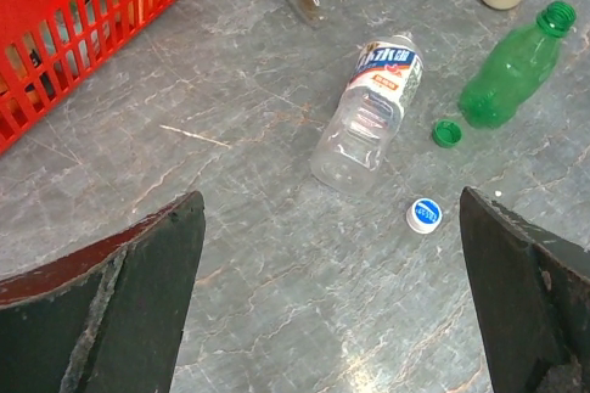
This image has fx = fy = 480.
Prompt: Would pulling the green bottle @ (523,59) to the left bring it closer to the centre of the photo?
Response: yes

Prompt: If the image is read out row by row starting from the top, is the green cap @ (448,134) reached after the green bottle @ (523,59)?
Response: yes

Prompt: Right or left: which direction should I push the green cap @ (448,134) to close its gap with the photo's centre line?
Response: left

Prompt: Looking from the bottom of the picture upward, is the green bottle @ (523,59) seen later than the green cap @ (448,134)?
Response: yes

